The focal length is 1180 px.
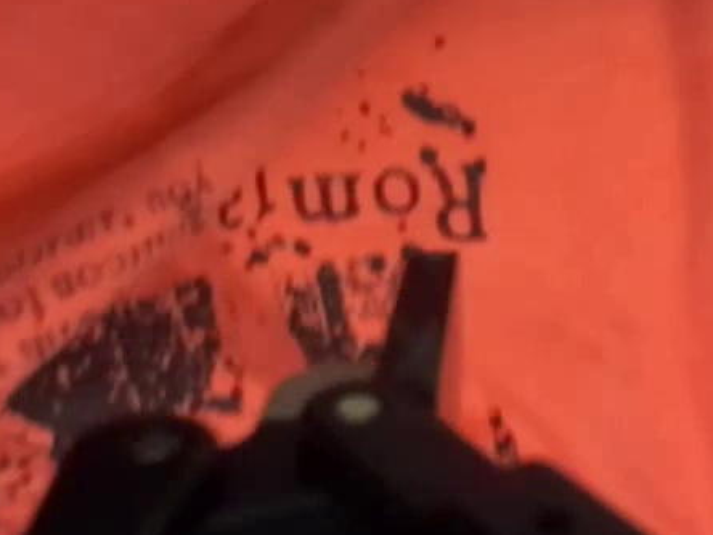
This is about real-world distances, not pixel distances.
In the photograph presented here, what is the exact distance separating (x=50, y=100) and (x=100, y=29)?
1.8 centimetres

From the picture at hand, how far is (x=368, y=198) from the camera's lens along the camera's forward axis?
275 mm

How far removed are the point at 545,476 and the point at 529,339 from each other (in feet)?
0.620

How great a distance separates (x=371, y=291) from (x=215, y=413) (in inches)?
1.77

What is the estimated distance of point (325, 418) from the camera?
4.62 inches

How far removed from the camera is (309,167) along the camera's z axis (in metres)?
0.272

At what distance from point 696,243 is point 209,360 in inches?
4.68

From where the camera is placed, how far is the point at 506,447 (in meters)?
0.294

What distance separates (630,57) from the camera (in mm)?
270

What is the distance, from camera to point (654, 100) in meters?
0.273

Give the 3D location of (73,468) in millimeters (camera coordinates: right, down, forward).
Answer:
(-25, 18, 113)

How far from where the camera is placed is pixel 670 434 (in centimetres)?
29.4

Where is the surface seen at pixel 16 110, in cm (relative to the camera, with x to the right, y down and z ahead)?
(-6.7, -3.2, 24.7)

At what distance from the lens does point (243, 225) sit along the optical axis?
27.4cm

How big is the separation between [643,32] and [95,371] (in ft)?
0.483

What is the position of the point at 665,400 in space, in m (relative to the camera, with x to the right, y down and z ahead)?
(0.078, 0.034, 0.293)

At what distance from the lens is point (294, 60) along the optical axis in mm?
250

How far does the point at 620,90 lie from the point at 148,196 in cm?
11.0
